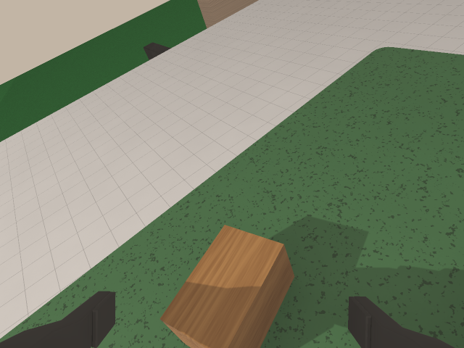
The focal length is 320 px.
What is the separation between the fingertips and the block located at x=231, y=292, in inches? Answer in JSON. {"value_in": 0.3}
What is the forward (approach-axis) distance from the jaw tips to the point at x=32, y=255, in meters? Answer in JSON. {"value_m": 0.099}
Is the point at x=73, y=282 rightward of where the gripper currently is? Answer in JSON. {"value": false}
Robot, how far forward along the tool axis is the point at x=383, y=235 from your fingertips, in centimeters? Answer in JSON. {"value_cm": 3.0}
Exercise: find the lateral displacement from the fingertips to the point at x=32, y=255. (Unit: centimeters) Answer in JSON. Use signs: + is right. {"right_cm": -14.5}
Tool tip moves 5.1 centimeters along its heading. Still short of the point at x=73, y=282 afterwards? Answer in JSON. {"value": true}
